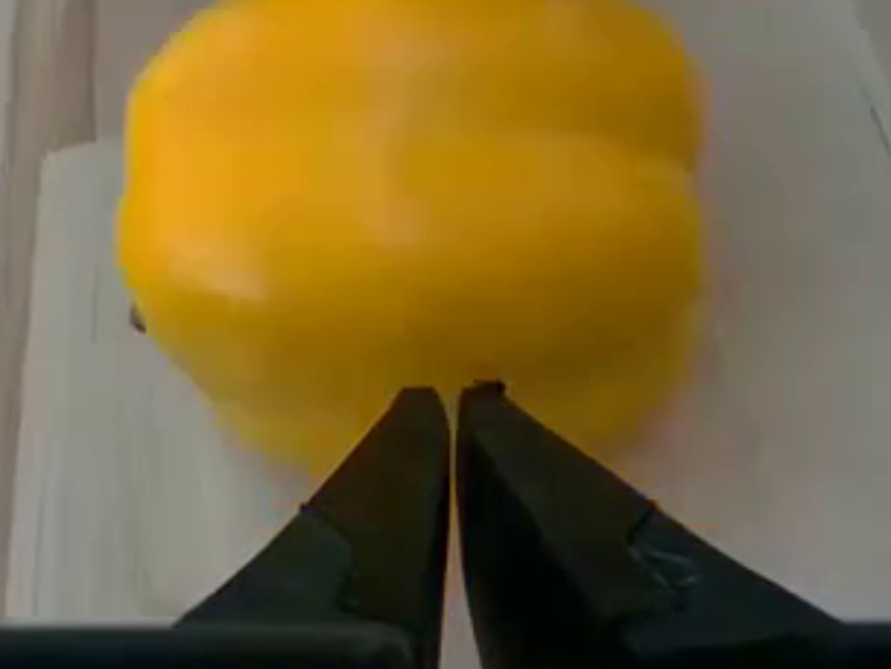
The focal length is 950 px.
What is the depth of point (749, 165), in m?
0.176
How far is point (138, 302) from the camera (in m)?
0.125
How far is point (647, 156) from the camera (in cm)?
11.5
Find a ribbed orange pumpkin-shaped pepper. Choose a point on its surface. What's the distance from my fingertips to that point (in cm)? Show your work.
Where the fingertips would meet: pixel (452, 429), depth ≈ 11.0 cm
Ribbed orange pumpkin-shaped pepper: pixel (410, 214), depth ≈ 10.8 cm
Ahead = object depth - fingertip depth = 10.8 - 11.0 = -0.2 cm
Right of the fingertips ≈ -0.5 cm
Down from the fingertips ≈ -2.5 cm
Straight-line distance = sqrt(ahead^2 + right^2 + down^2) = sqrt((-0.2)^2 + (-0.5)^2 + (-2.5)^2) = 2.6 cm
